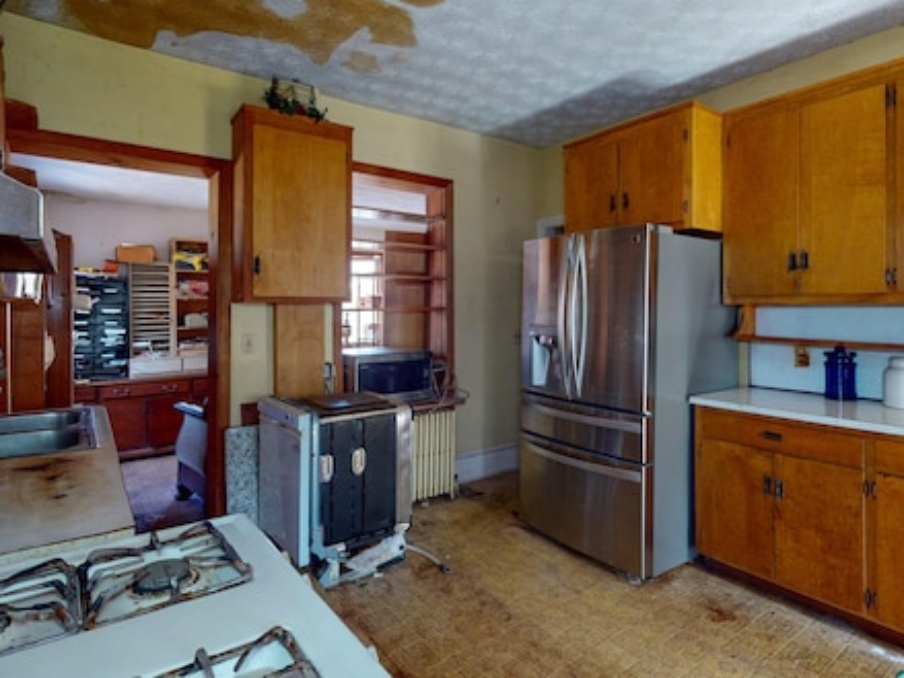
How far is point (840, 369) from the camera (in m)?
2.57
